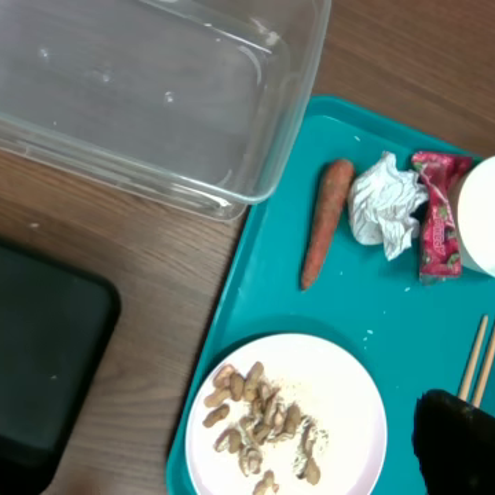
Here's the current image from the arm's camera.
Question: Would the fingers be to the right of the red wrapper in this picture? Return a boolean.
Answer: false

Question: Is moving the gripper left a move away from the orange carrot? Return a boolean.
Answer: true

